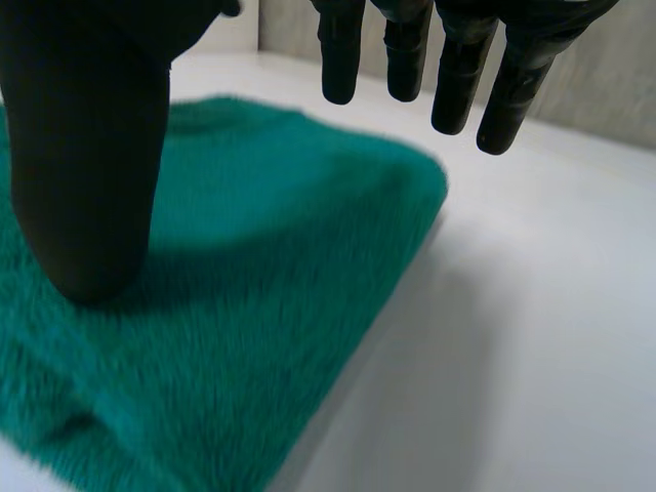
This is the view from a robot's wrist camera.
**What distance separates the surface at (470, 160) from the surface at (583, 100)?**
About 25.6 cm

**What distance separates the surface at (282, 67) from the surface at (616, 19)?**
About 48.9 cm

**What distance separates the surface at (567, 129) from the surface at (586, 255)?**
About 35.7 cm

